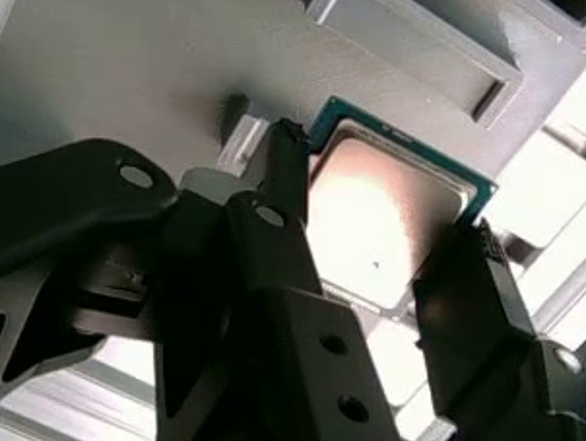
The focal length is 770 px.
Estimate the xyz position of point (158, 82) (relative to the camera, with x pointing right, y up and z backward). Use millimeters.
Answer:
(-37, 38, -218)

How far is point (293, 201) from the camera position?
124 millimetres

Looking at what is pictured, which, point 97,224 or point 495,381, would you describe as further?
point 495,381

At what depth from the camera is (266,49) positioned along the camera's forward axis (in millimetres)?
212

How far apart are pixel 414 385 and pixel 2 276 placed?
21.1 centimetres

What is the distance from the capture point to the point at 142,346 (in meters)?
0.272

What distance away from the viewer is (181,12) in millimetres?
209

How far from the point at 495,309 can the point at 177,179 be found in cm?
12.5

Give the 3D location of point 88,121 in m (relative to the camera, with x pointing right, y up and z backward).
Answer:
(-0.059, 0.028, -0.225)

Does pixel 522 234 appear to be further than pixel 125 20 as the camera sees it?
Yes

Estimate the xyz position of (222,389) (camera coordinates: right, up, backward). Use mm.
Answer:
(-9, -21, -93)

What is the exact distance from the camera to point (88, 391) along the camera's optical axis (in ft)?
0.928

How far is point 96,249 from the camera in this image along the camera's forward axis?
0.103m

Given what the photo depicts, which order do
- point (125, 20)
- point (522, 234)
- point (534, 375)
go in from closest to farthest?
point (534, 375) < point (125, 20) < point (522, 234)

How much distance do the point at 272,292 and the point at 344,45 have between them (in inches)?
5.16

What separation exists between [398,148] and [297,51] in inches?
3.04

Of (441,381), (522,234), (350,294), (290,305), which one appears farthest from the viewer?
(522,234)

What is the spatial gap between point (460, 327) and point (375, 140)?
38 mm

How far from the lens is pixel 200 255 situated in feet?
0.361

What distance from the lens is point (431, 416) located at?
0.281 m

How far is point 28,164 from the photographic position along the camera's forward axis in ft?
0.336

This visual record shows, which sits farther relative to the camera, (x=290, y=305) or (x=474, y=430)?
(x=474, y=430)

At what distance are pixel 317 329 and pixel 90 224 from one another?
3.2 cm
